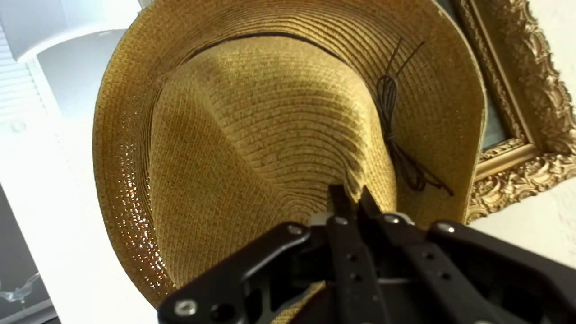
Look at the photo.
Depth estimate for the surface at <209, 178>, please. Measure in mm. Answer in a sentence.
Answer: The depth is 185 millimetres.
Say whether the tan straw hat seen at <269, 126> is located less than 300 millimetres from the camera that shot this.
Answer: Yep.
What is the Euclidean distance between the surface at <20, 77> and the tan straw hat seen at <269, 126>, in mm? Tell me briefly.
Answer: Around 1998 millimetres.
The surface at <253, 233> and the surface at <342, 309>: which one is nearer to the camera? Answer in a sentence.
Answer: The closer one is the surface at <342, 309>.
